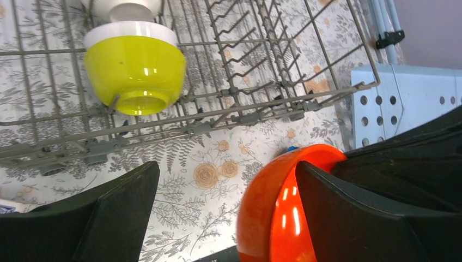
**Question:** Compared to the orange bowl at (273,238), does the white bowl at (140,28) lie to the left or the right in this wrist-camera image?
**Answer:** Left

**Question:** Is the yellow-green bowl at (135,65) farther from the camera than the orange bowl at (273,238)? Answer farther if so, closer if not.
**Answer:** Farther

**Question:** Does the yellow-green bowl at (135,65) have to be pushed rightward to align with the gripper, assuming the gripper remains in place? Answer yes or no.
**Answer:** Yes

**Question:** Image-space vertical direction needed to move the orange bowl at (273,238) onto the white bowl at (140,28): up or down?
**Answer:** Up

